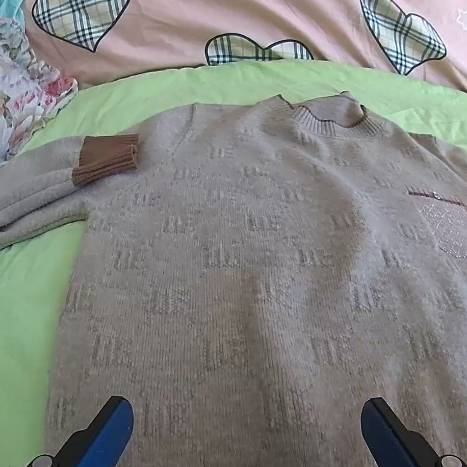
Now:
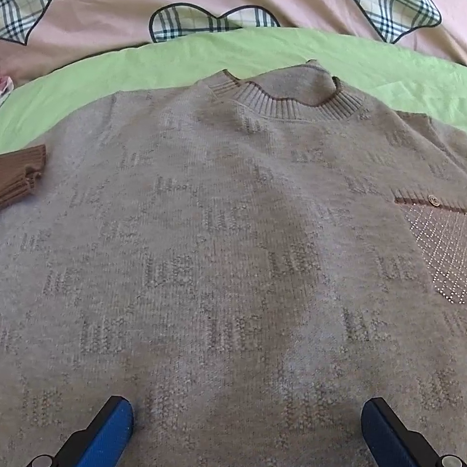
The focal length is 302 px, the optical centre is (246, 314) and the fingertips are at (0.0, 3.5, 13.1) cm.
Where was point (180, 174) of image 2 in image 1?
[260, 165]
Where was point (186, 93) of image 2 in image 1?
[252, 110]
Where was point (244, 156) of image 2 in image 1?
[303, 158]
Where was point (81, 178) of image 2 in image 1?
[179, 161]
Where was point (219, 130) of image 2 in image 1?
[280, 139]
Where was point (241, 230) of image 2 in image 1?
[309, 202]
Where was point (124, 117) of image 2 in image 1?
[203, 122]
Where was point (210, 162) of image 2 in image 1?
[279, 160]
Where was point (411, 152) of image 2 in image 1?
[419, 163]
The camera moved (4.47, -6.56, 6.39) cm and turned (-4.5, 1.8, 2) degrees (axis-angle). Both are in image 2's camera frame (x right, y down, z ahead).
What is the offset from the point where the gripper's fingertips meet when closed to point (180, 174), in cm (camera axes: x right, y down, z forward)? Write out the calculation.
Same point in image 1: (260, 165)
Lens distortion: too large to triangulate
Depth by eye ≈ 18.5 cm
Right of the camera ≈ -4.5 cm
Down from the camera ≈ -9.4 cm
From the fingertips = (right, down, depth) − fingertips = (-4.5, -9.4, 18.5) − (0.0, 3.5, 13.1) = (-4.5, -12.9, 5.4) cm
If I closed now, would that point be between the fingertips? no
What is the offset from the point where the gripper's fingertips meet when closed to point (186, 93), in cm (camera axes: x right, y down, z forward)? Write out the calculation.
Same point in image 1: (252, 110)
Lens distortion: too large to triangulate
Depth by eye ≈ 21.6 cm
Right of the camera ≈ -5.5 cm
Down from the camera ≈ -20.0 cm
From the fingertips = (right, down, depth) − fingertips = (-5.5, -20.0, 21.6) − (0.0, 3.5, 13.1) = (-5.5, -23.5, 8.5) cm
If I closed now, would that point be between the fingertips? no
